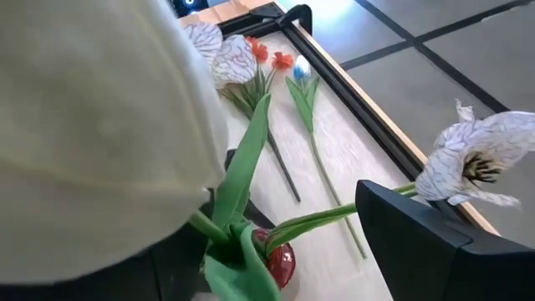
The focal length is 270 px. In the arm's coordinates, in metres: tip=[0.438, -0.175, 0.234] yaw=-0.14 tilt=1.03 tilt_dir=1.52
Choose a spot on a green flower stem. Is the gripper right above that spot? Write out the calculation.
Green flower stem: at (201, 222)
Spot straight below the gripper: (305, 296)
Error right in the image ~ -0.029 m
Error up in the image ~ -0.018 m (as if seen from straight overhead; perspective puts the point's pixel above the landing spot)
Image right, in the arm's axes = (cos(yaw), sin(yaw)) = (cos(-0.14), sin(-0.14)) = (0.990, -0.140)
Image up, in the arm's axes = (-sin(yaw), cos(yaw)) = (0.140, 0.990)
Move = error right * image right + error up * image up = -0.029 * (0.990, -0.140) + (-0.018) * (0.140, 0.990) = (-0.031, -0.014) m
Goal = tip + move = (0.438, -0.175) + (-0.031, -0.014) = (0.407, -0.189) m
Distance to move = sqrt((-0.031)**2 + (-0.014)**2) = 0.034 m
Lined up (within 0.02 m)? 0.034 >= 0.02, so no
